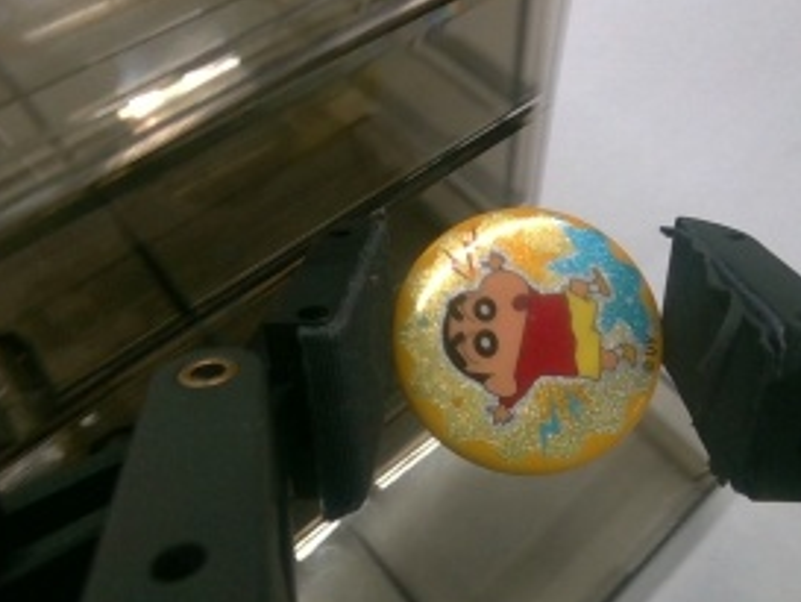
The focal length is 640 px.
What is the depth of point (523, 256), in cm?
9.6
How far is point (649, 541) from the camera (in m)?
0.153
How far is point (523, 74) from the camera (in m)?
0.128
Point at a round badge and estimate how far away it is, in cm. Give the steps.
Pixel: (526, 318)
Edges: (394, 340), (661, 340)
Size in pixels = 661 - 394 = 267 px
Real size ~ 4.0 cm
Distance = focal length * real size / size in pixels = 640 * 4.0 / 267 = 9.6 cm
